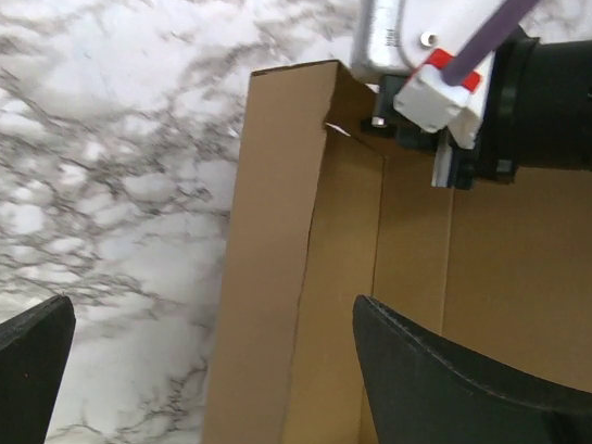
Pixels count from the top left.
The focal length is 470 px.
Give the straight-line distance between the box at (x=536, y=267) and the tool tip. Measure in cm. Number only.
27.2
